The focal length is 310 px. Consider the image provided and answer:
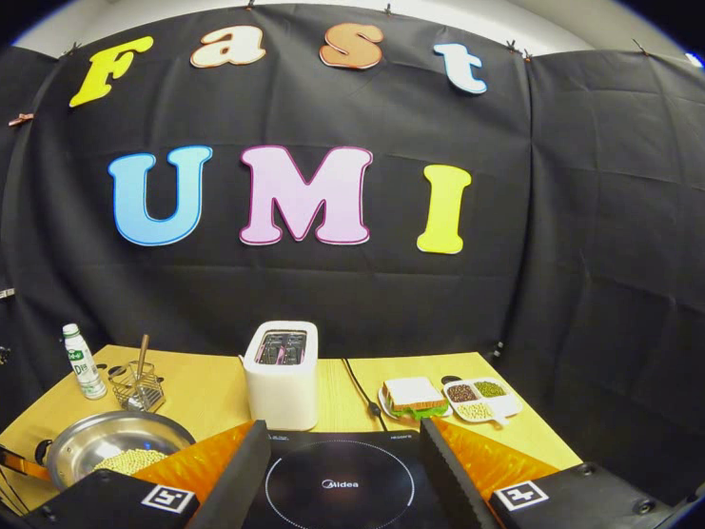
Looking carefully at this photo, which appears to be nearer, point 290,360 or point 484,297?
point 290,360

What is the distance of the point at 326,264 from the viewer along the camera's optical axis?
2.863 feet

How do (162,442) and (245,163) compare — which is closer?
(162,442)

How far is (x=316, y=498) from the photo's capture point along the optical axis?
0.28 m

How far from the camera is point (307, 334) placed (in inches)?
23.98

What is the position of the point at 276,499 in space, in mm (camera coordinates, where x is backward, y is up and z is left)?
(-275, -345, 98)

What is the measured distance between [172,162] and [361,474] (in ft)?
3.08

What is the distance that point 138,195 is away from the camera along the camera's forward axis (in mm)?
709

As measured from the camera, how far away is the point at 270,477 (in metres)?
0.32

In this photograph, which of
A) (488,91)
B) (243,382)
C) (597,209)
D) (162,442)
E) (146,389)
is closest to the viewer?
(162,442)

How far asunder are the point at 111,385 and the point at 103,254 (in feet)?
1.50

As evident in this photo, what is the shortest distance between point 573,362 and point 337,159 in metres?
1.05

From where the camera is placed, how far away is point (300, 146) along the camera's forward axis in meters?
0.79

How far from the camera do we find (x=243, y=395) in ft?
1.92

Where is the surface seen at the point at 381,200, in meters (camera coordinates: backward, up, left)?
(-0.866, 0.212, -0.086)

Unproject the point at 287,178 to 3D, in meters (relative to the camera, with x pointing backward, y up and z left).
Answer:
(-0.803, 0.273, 0.176)

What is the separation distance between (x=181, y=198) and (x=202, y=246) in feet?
0.57

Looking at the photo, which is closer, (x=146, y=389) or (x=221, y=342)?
(x=146, y=389)

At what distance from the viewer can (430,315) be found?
965mm

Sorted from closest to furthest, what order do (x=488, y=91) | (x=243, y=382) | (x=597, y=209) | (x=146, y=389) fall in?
1. (x=146, y=389)
2. (x=243, y=382)
3. (x=597, y=209)
4. (x=488, y=91)

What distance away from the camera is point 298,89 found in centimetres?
75.5

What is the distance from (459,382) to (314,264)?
527 millimetres

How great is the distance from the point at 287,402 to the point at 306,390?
0.140 ft
